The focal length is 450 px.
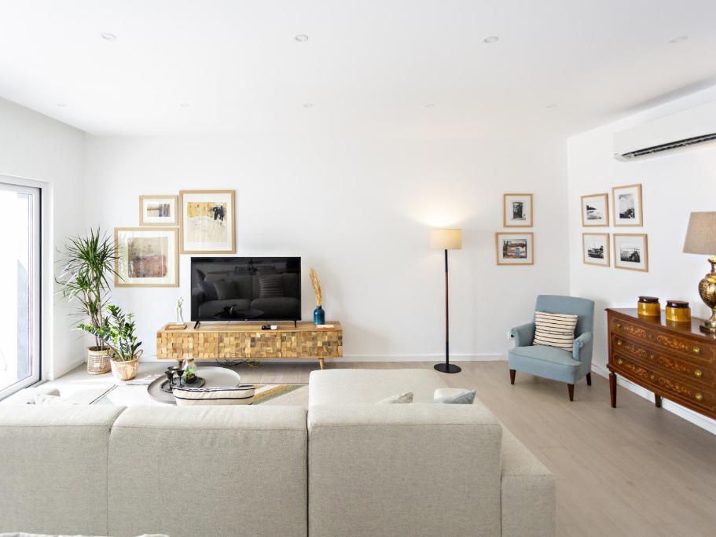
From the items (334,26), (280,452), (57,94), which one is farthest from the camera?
(57,94)

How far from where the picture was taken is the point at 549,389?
175 inches

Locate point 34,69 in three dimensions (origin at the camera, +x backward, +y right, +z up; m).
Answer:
(-3.18, -2.30, 1.41)

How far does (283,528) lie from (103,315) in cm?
437

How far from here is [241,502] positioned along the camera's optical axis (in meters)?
1.71

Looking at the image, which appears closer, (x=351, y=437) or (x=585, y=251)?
(x=351, y=437)

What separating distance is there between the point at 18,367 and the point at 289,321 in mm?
2726

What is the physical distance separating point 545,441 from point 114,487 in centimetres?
285

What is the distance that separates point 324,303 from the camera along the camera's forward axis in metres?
5.34

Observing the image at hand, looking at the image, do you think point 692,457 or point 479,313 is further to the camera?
point 479,313

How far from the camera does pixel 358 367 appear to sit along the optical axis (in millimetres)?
5211

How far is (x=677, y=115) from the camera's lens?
3476 mm

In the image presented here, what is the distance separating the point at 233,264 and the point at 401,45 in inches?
123

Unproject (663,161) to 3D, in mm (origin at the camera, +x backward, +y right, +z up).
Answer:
(-3931, 2681, 937)

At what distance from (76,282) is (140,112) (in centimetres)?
198

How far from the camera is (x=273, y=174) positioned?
5266 millimetres

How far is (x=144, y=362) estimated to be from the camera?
5295mm

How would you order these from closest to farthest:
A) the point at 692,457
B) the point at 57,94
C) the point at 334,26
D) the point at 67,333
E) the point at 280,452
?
1. the point at 280,452
2. the point at 334,26
3. the point at 692,457
4. the point at 57,94
5. the point at 67,333

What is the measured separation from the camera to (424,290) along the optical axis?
539 cm

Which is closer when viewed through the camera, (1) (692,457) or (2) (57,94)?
(1) (692,457)

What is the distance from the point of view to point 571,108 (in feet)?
13.4

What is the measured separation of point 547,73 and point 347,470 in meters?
3.01

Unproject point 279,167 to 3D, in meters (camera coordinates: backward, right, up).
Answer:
(-5.27, -0.92, 1.18)
